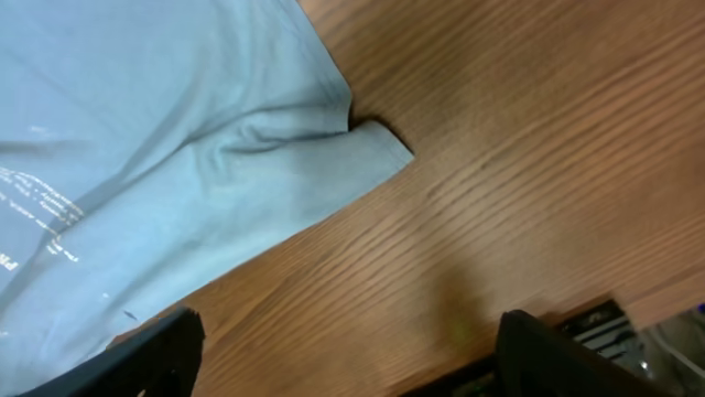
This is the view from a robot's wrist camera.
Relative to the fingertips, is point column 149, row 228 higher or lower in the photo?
Higher
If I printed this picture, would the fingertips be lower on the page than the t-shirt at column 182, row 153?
Yes
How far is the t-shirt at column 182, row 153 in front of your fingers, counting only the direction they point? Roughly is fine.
Approx. 18 cm
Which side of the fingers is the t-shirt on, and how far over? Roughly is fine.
Left: 12 cm
